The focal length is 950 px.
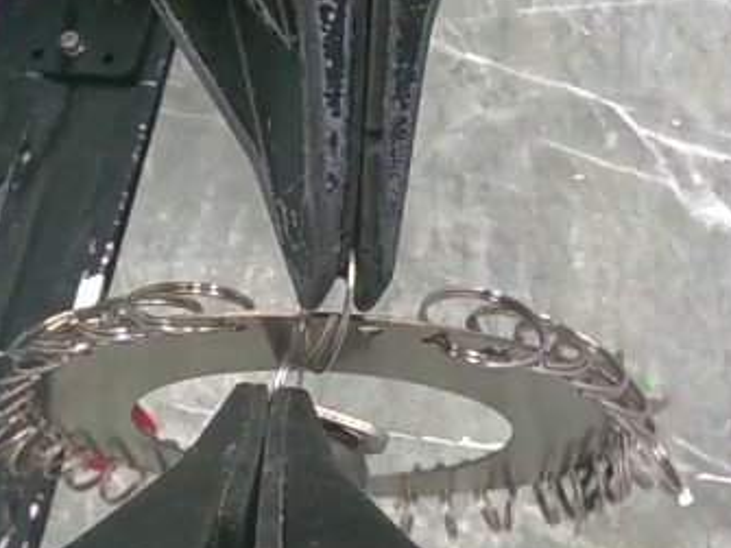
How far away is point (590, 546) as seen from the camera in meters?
0.36

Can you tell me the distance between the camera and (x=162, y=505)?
0.09 metres

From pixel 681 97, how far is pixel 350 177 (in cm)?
33.6

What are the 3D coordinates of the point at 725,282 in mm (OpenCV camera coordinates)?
(147, 4, 399)

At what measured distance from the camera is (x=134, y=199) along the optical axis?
450mm

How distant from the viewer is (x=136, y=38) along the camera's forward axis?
475mm

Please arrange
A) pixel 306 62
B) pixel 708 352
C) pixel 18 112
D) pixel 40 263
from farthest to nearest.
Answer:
1. pixel 18 112
2. pixel 40 263
3. pixel 708 352
4. pixel 306 62

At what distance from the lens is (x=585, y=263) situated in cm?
41.0

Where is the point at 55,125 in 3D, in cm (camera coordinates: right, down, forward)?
(-15.7, -7.5, 46.8)

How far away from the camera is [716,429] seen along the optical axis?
1.237 ft

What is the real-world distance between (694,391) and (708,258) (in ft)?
0.19

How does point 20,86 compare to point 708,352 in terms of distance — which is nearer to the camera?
point 708,352

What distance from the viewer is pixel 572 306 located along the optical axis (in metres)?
0.40

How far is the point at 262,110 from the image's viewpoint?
15.7 cm

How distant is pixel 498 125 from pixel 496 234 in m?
0.06

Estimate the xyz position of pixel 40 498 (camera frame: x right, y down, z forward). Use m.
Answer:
(-0.141, 0.097, 0.397)

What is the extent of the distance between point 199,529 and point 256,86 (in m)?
0.09

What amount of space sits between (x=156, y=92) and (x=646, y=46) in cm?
23.6

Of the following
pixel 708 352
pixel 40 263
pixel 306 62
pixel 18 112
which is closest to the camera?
pixel 306 62

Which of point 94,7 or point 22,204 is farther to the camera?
point 94,7

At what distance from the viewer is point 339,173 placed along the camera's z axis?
0.14 m

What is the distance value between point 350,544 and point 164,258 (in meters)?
0.36

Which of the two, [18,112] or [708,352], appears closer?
[708,352]
